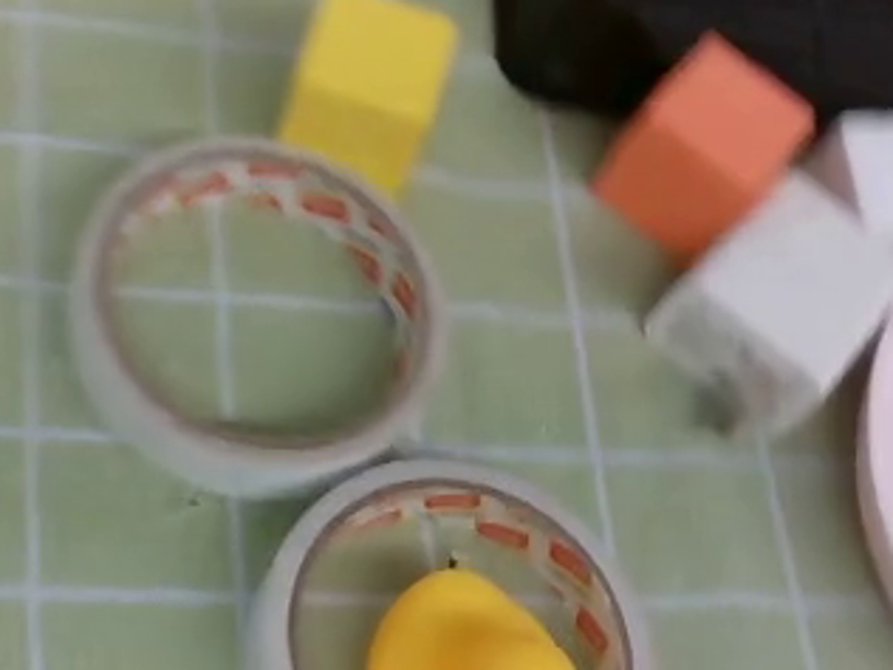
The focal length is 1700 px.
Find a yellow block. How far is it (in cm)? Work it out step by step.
Position in the image: (377, 60)
Edges: (341, 161), (395, 0)
Apparent size = √((395 − 341)² + (161 − 0)²) = 170 px
True size ≈ 4.2 cm
Depth = focal length × true size ÷ apparent size = 1700 × 4.2 ÷ 170 = 42.0 cm
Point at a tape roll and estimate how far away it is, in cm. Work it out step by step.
Position in the image: (219, 456)
Edges: (82, 240), (426, 398)
Apparent size = √((426 − 82)² + (398 − 240)²) = 379 px
True size ≈ 8.9 cm
Depth = focal length × true size ÷ apparent size = 1700 × 8.9 ÷ 379 = 39.9 cm
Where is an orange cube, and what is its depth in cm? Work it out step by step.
Position in the image: (716, 134)
Edges: (646, 104), (762, 199)
Apparent size = √((762 − 646)² + (199 − 104)²) = 150 px
True size ≈ 3.8 cm
Depth = focal length × true size ÷ apparent size = 1700 × 3.8 ÷ 150 = 43.1 cm
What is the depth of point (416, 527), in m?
0.41
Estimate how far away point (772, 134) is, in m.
0.44
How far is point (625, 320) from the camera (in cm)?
44.9
